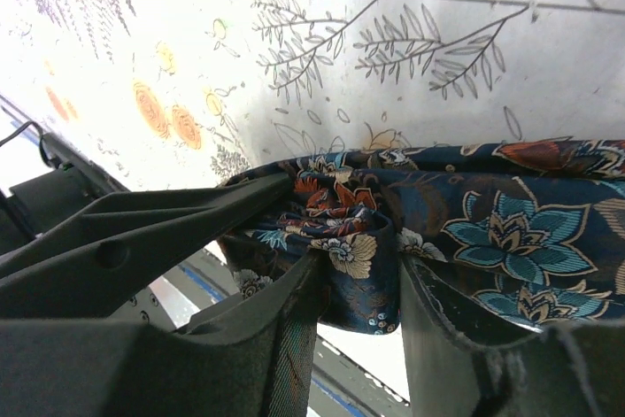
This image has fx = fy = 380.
The dark blue floral cloth seen at (571,230) is positioned to the gripper's right.
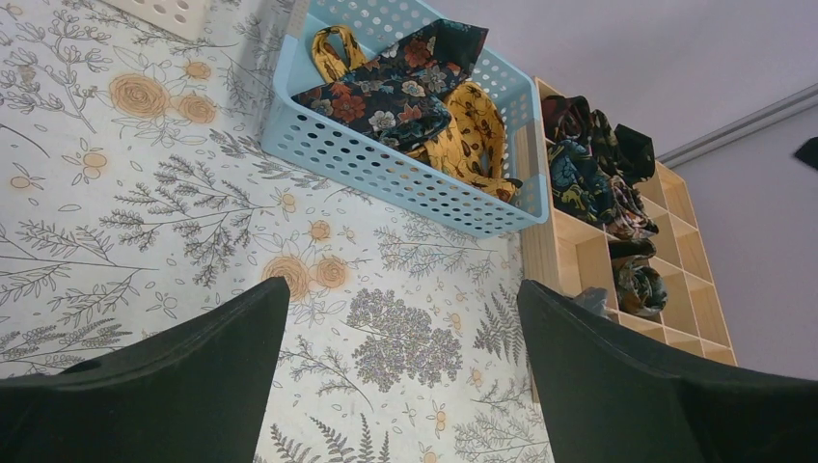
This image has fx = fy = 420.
The flower-printed table cover seen at (157,216) is positioned to the gripper's left.
